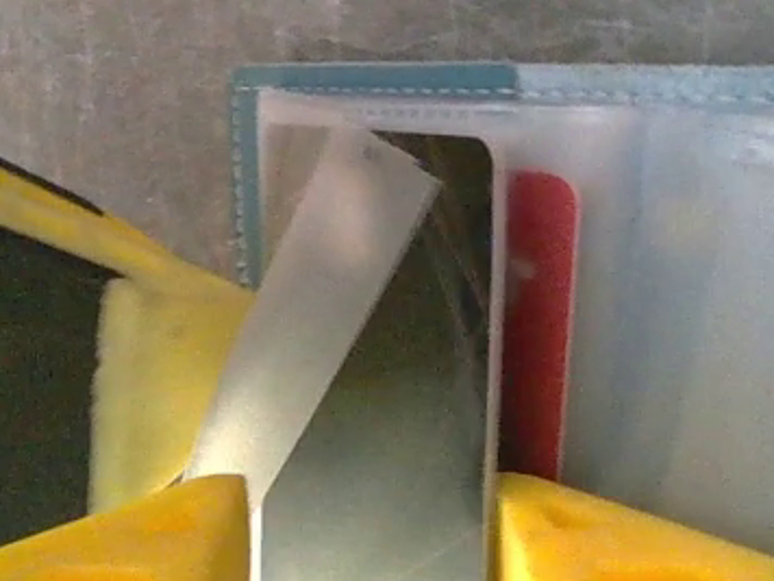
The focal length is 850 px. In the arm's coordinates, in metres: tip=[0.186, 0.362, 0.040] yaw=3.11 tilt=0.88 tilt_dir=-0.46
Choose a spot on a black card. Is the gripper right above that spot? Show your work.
Black card: at (401, 397)
Spot straight below the gripper: (372, 511)
Offset right in the image ≈ 0.001 m
Offset up in the image ≈ 0.012 m
Image right, in the arm's axes = (cos(yaw), sin(yaw)) = (cos(3.11), sin(3.11)) = (-1.000, 0.032)
Image up, in the arm's axes = (-sin(yaw), cos(yaw)) = (-0.032, -1.000)
Move = offset right * image right + offset up * image up = 0.001 * (-1.000, 0.032) + 0.012 * (-0.032, -1.000) = (-0.001, -0.012) m
Goal = tip + move = (0.186, 0.362) + (-0.001, -0.012) = (0.185, 0.350) m
Distance to move = sqrt((-0.001)^2 + (-0.012)^2) = 0.012 m
Lined up (within 0.02 m)? 0.012 < 0.02, so yes
